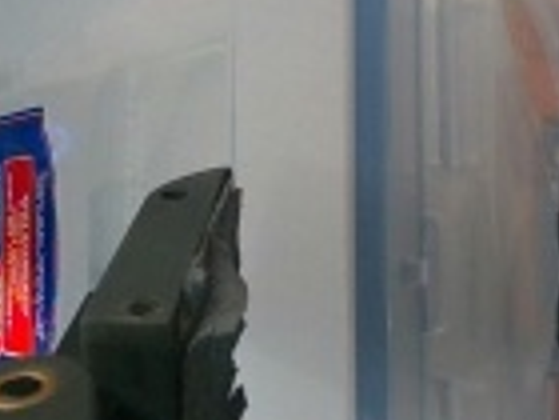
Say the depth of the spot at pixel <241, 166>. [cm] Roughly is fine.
Maybe 10 cm.
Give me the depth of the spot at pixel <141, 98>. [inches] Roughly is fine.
That's 5 in.
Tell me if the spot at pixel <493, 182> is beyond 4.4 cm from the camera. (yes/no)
Yes.
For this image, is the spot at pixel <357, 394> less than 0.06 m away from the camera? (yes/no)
No.
